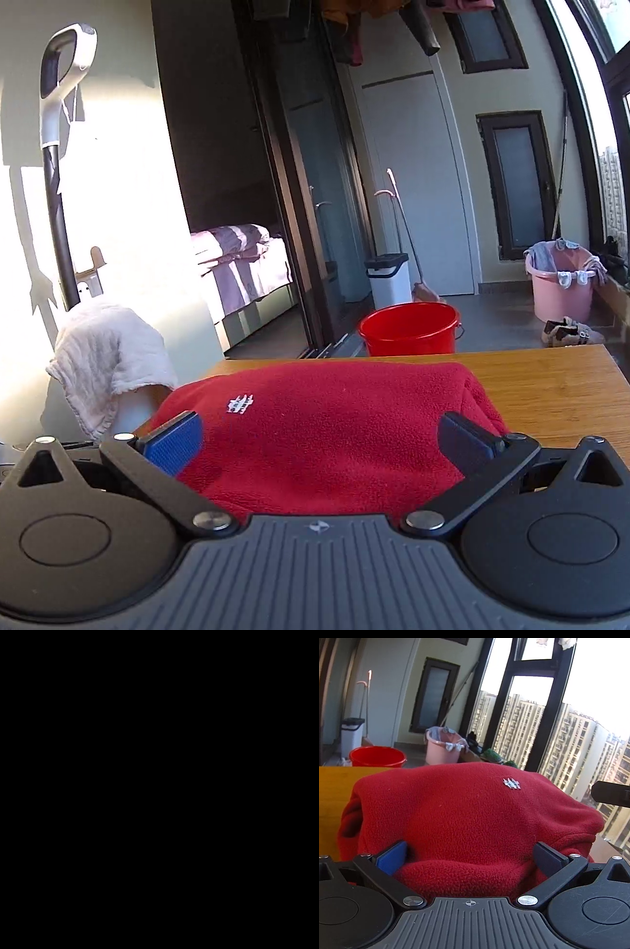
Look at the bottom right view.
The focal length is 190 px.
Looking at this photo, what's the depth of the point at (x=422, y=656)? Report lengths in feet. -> 6.1 ft, roughly.
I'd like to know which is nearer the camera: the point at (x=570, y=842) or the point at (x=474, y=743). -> That would be the point at (x=570, y=842).
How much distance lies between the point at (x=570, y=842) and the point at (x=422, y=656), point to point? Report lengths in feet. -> Roughly 8.3 ft in a straight line.
